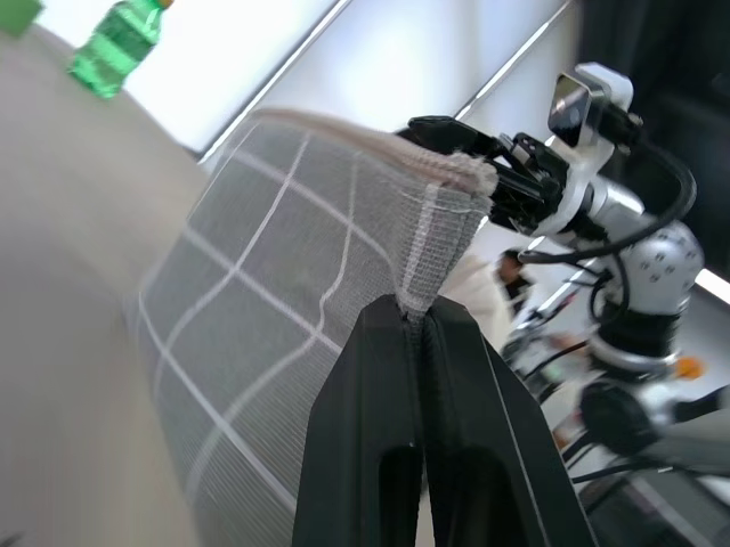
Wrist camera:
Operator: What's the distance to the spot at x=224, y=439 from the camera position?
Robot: 14.4 centimetres
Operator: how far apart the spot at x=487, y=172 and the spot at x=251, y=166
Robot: 14.0 centimetres
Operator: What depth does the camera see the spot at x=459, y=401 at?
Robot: 6.4 centimetres
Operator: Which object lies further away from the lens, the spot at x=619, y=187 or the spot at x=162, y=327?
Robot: The spot at x=619, y=187
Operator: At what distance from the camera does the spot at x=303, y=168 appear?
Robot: 16.9 centimetres
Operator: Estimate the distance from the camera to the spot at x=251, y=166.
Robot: 19.7 centimetres
